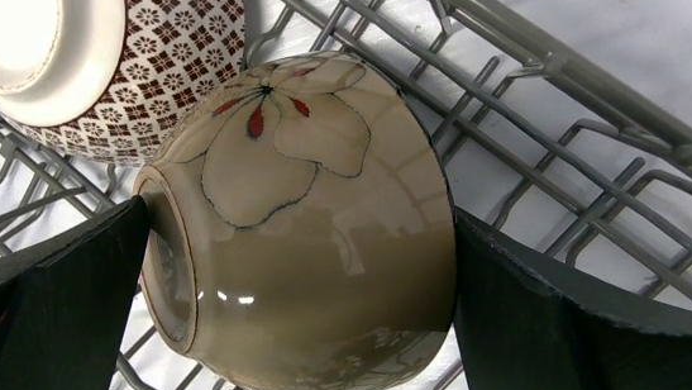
Query: Would the horizontal pixel coordinate of the centre be smaller than that of the brown-patterned bowl at (87, 24)?
Result: no
Query: If the brown-patterned bowl at (87, 24) were shoved to the right across the picture, would it head toward the middle or the edge?
Result: the middle
